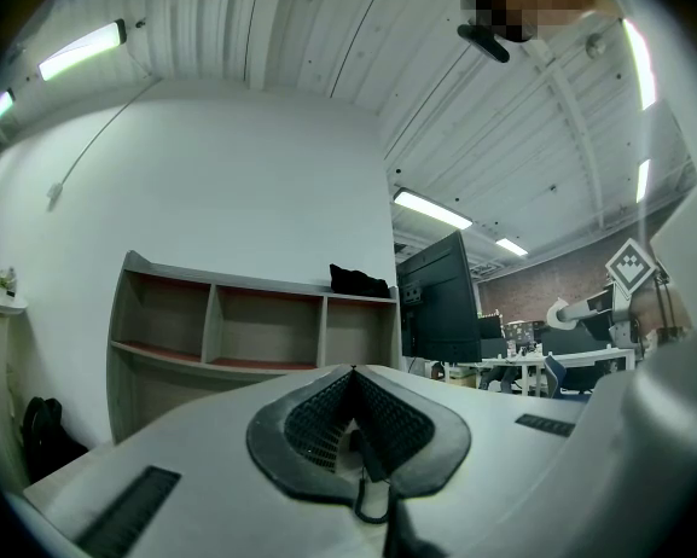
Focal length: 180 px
Question: Can you estimate how far the surface at (442,125) is from the surface at (302,243)?
Options: 1721 millimetres | 297 millimetres | 959 millimetres | 534 millimetres
Answer: 1721 millimetres

Question: Find out if the surface at (285,227) is farther than 300 millimetres from the camera
Options: Yes | No
Answer: Yes

Question: In this picture, how far from the camera is the surface at (516,209)?
Options: 2980 millimetres | 2119 millimetres
Answer: 2119 millimetres

Question: Tell me the distance from the camera to the surface at (463,127).
Options: 1704 millimetres | 1191 millimetres
Answer: 1191 millimetres

